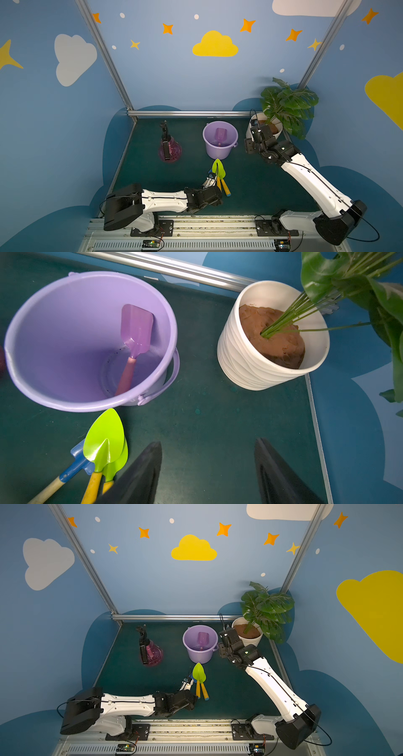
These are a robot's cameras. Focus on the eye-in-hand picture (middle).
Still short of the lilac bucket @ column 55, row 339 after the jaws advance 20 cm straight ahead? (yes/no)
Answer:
No.
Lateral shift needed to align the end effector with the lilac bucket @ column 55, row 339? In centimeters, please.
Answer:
Left: 24.6 cm.
